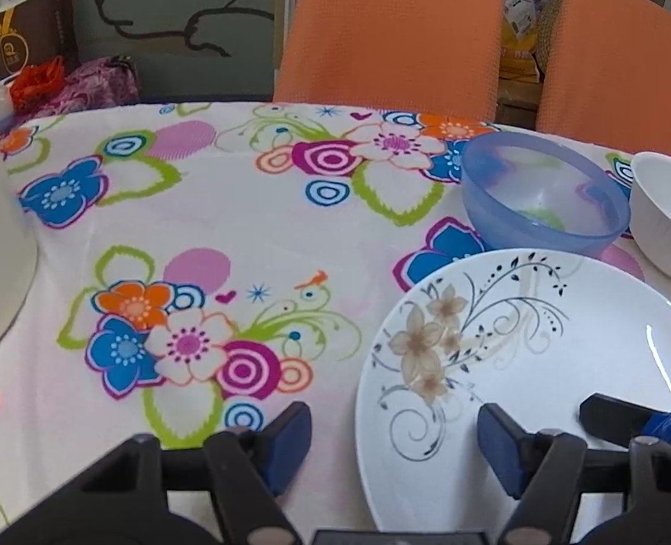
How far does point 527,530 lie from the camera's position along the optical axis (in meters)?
0.056

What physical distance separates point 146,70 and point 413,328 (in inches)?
56.40

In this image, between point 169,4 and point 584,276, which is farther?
point 169,4

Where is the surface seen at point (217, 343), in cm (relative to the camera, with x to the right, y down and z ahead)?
(-5.2, 3.0, 18.5)

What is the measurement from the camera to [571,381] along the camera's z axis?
6.72 inches

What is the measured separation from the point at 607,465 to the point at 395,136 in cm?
27.7

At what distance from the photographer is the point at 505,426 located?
116 mm

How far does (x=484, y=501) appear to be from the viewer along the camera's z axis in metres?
0.136

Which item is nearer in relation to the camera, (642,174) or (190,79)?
(642,174)

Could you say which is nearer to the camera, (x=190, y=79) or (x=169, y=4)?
(x=169, y=4)

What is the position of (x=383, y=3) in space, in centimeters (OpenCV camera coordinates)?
(6.2, -44.4, 62.3)

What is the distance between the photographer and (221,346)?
184mm

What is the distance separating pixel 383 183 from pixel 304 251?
7.7cm

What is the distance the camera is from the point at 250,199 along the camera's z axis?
0.255 metres

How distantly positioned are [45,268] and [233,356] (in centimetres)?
13.5

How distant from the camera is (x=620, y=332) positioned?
0.576 feet

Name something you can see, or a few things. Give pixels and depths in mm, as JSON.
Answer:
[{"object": "floral plate", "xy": [553, 385], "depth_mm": 169}, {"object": "counter", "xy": [200, 244], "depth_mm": 227}, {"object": "blue bowl", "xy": [544, 203], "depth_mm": 250}]

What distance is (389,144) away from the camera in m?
0.304
